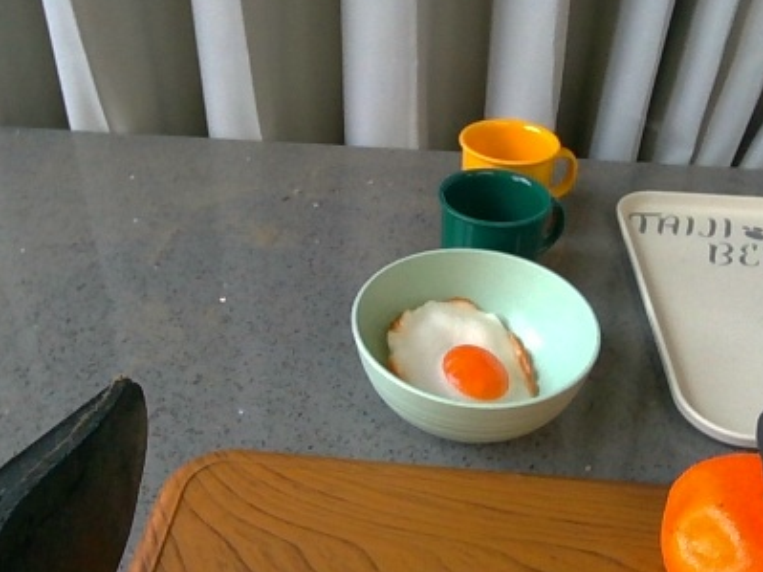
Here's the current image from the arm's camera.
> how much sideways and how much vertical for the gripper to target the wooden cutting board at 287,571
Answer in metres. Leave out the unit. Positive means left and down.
[0.046, 0.207]
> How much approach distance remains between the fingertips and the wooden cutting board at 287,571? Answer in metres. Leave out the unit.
0.131
